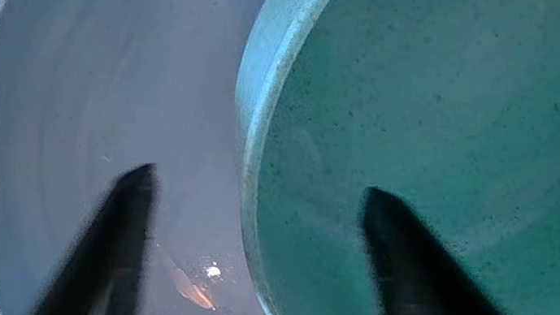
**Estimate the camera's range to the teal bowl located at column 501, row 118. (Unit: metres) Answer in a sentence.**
I'd estimate 0.155 m.

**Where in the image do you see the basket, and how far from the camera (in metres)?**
The camera can't see the basket from here.

